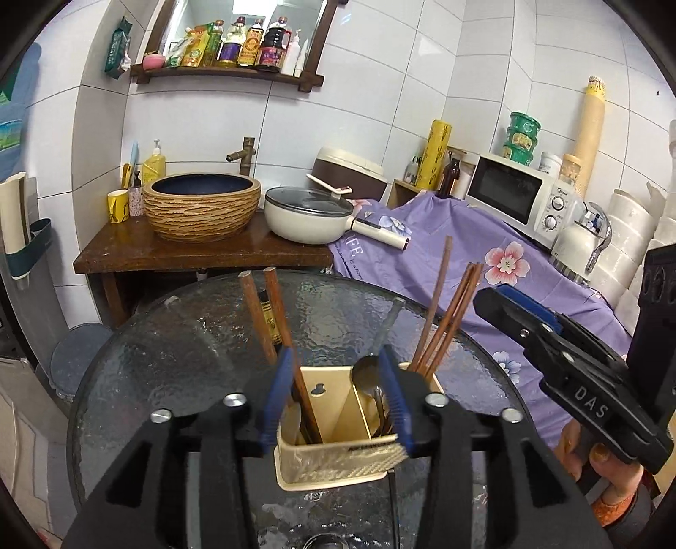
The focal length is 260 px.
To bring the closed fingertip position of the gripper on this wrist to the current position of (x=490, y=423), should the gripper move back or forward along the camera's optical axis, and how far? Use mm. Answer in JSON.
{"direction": "back", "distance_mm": 68}

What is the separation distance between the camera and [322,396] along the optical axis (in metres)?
0.220

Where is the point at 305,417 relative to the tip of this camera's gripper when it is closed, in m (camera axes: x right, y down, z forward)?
(-0.028, 0.083, 0.076)

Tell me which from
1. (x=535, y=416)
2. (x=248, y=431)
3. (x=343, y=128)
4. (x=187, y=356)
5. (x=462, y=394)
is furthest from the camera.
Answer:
(x=343, y=128)

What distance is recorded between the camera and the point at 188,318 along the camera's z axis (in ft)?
1.375

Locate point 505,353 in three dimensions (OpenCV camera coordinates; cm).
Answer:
(49.4, 20.3, 62.9)

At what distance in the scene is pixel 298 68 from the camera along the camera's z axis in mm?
720

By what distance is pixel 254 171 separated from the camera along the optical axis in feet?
3.166

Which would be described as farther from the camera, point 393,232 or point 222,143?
point 222,143

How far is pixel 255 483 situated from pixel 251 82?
1.160m

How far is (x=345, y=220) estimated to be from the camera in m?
0.759

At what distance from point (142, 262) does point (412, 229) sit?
87.0 centimetres

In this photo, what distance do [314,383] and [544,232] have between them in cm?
89.7

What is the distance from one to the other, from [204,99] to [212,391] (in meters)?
0.996

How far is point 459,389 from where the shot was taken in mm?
408

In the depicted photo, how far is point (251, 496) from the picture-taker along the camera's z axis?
20.4 cm

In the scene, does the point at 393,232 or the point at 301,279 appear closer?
the point at 301,279

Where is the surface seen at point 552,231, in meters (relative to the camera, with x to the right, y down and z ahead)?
(0.723, -0.178, 0.635)

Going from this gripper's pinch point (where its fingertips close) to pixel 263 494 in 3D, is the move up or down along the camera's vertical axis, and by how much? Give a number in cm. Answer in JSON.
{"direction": "down", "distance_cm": 20.0}

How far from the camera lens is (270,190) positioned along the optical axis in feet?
2.567

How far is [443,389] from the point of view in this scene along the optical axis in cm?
40.5

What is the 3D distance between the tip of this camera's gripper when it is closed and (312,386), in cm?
10.0

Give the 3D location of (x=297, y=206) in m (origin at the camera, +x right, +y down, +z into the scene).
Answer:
(-0.112, -0.217, 0.695)

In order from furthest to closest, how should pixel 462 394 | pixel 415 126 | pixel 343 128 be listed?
1. pixel 415 126
2. pixel 343 128
3. pixel 462 394

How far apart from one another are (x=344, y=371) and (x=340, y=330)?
28.0 centimetres

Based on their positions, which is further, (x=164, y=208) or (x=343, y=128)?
(x=343, y=128)

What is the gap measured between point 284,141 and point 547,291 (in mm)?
1104
